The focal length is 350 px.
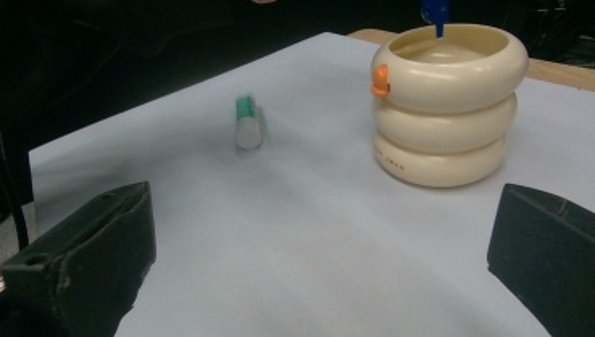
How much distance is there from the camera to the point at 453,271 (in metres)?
0.217

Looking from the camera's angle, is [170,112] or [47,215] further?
[170,112]

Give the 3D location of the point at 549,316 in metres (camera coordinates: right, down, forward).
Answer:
(0.053, 0.031, 0.075)

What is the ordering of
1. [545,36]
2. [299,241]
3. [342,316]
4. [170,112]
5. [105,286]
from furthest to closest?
1. [545,36]
2. [170,112]
3. [299,241]
4. [342,316]
5. [105,286]

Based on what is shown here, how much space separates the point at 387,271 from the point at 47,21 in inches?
10.42

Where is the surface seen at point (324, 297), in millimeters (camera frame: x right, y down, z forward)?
(17, 80, 215)

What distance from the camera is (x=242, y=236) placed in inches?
10.54

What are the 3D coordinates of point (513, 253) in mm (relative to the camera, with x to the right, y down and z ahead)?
(50, 20, 82)

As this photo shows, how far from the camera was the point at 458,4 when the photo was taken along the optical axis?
1343mm

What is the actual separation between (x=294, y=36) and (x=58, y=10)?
565mm

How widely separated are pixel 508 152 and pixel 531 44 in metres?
1.620

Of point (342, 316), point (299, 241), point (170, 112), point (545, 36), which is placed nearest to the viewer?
point (342, 316)

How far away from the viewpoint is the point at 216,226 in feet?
0.921

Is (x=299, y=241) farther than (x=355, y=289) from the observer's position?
Yes

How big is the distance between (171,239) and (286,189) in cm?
10.3

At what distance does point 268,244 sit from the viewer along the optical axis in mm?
258

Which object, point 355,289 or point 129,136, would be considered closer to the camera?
point 355,289

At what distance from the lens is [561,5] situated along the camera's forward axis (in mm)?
1537

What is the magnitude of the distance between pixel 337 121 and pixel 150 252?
1.039ft

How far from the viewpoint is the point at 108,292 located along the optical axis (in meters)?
0.067

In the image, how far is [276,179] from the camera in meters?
0.318

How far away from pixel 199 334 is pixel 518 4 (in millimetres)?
1652

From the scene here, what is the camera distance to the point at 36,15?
0.689 feet
